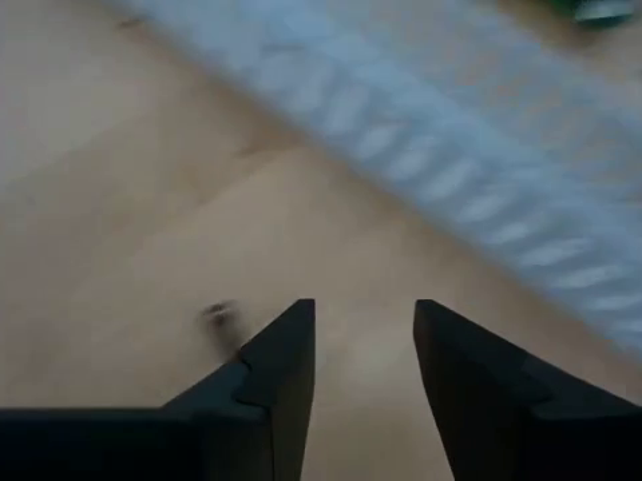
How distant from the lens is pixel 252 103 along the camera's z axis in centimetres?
17.1

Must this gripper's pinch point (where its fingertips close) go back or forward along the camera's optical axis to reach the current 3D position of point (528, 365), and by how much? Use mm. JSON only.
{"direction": "back", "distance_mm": 40}

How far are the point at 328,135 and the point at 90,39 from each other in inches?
3.90

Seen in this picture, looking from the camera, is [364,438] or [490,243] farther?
[490,243]

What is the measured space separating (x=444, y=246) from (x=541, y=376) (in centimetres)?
10.3

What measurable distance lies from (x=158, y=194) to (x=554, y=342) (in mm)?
156

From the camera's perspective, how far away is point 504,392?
0.063 meters

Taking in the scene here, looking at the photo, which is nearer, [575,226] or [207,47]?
[575,226]

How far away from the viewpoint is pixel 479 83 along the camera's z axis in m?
0.170

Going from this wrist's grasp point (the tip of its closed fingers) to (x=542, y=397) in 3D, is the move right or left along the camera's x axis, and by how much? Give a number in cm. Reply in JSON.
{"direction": "right", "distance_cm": 1.9}

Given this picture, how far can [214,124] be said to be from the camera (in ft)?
0.542

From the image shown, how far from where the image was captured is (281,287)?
0.149 metres

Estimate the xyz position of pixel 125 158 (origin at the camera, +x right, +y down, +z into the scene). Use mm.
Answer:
(-69, -29, 154)

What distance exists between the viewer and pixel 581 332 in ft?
0.544

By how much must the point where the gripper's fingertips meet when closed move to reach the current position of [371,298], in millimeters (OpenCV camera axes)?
(6, 1, 45)

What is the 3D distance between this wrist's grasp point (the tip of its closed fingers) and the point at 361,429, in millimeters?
50

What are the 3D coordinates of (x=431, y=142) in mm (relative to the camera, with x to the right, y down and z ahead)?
(35, -31, 138)

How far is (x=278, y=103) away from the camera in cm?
16.6

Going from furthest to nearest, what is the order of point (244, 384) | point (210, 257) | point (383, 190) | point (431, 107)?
1. point (383, 190)
2. point (210, 257)
3. point (431, 107)
4. point (244, 384)

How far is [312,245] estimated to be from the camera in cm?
15.6

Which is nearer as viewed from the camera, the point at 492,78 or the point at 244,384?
the point at 244,384

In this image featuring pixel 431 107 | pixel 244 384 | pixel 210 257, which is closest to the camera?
pixel 244 384

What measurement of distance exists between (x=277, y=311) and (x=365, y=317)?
3.1 centimetres

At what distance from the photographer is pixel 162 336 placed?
13.6cm

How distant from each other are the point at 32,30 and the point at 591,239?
210mm

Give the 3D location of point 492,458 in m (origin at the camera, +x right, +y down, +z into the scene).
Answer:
(0.027, 0.035, 0.067)

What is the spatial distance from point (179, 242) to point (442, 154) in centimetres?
9.2
